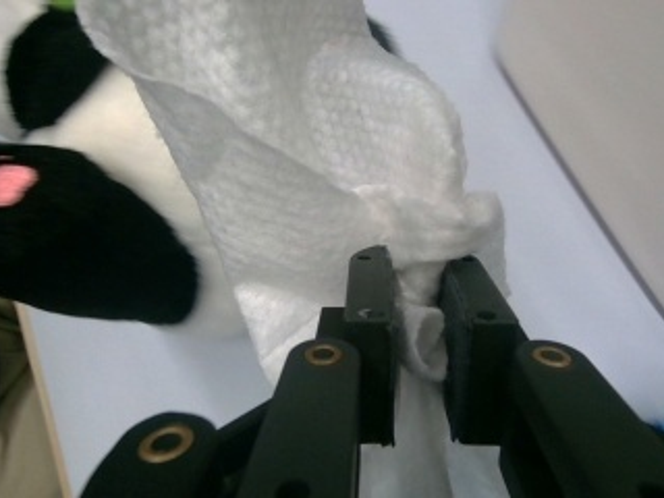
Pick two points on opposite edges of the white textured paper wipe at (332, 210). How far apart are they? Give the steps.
Actual span: about 5.6 cm
Opposite edges: (226, 266), (460, 144)
Apparent span = sqrt((460 - 226)^2 + (266 - 144)^2) = 264 px
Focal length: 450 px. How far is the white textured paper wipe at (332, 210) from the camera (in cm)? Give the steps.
Depth = focal length * actual span / apparent span = 450 * 5.6 / 264 = 9.5 cm
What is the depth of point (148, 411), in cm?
21.5
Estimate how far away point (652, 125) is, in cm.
20.1
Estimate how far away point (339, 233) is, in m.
0.096
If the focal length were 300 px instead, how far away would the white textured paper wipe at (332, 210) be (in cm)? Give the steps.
Depth = focal length * actual span / apparent span = 300 * 5.6 / 264 = 6.4 cm
